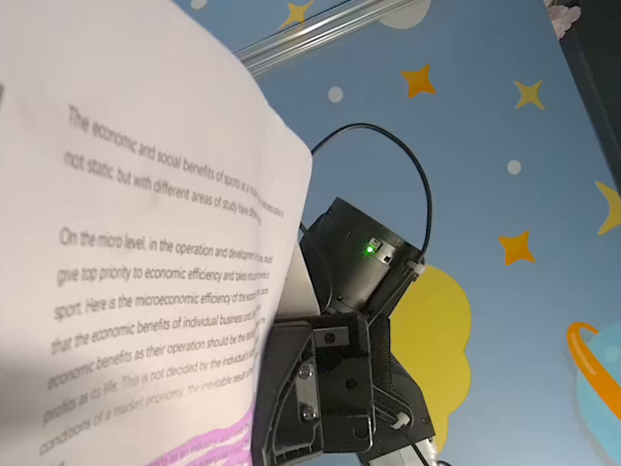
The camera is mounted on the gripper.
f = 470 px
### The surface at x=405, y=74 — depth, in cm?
Looks like 88.3 centimetres.

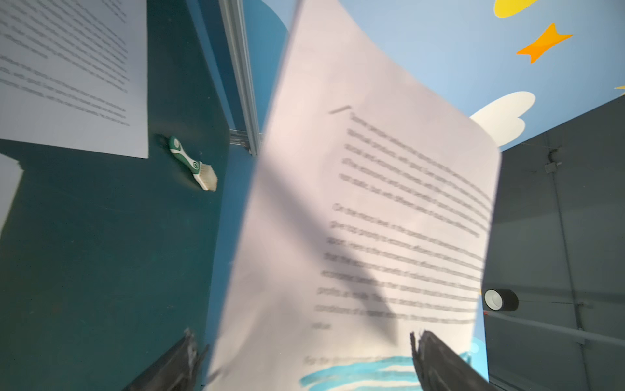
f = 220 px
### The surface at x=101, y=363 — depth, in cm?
Looks like 23.0 centimetres.

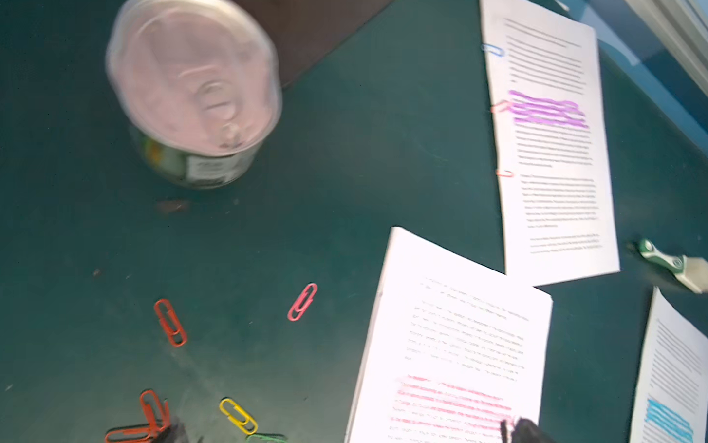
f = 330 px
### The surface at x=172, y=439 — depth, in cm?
Looks like 8.1 centimetres.

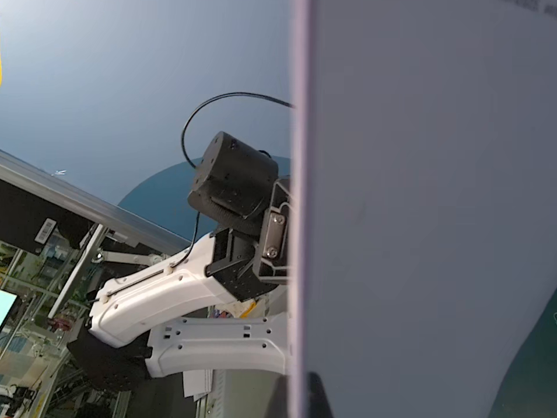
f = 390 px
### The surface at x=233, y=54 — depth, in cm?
Looks like 63.2 centimetres.

